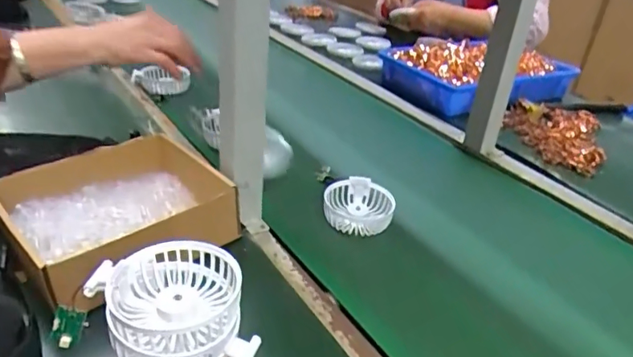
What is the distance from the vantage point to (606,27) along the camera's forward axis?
2.39m

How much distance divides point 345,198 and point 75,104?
48.9cm

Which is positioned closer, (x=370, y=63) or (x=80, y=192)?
(x=80, y=192)

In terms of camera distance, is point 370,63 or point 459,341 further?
point 370,63

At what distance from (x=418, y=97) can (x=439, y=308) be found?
469mm

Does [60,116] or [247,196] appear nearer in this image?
[247,196]

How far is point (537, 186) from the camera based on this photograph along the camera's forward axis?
73.0 centimetres

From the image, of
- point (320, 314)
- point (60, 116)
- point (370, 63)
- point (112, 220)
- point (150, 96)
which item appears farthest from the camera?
point (370, 63)

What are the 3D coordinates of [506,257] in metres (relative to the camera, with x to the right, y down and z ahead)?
(0.240, 0.100, 0.643)

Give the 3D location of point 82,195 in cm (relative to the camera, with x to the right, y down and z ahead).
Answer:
(-27.0, 2.0, 58.7)

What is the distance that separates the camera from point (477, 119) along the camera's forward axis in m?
0.80

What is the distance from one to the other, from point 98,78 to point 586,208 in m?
0.82

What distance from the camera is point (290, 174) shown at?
0.70 meters

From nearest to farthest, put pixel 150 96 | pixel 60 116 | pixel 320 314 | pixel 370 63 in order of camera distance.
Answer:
1. pixel 320 314
2. pixel 60 116
3. pixel 150 96
4. pixel 370 63

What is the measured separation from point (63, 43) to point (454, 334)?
616mm

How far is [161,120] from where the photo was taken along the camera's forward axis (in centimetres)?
84.0

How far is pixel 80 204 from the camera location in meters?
0.58

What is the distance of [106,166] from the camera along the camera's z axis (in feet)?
1.96

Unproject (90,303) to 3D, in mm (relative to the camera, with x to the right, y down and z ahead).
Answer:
(-215, 119, 484)

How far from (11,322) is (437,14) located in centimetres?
109.8

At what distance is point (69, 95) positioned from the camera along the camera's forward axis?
2.698 feet

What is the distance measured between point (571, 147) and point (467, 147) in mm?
168

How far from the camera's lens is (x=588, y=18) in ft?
7.92
